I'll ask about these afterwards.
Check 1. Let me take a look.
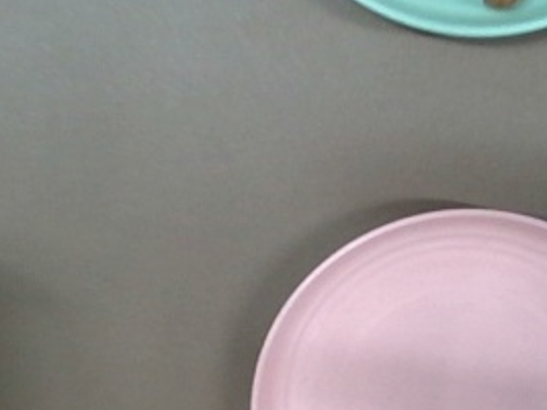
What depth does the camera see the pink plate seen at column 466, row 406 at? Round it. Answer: 15 inches
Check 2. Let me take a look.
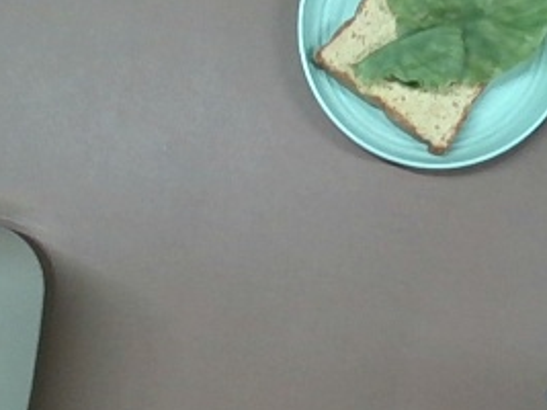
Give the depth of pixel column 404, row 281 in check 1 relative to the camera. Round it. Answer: 15 inches
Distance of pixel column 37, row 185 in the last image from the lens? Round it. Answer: 25 inches
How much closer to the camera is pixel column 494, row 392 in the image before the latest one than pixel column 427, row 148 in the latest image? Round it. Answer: 8 inches
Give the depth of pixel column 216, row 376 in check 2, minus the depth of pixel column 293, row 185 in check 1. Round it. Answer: 9 inches
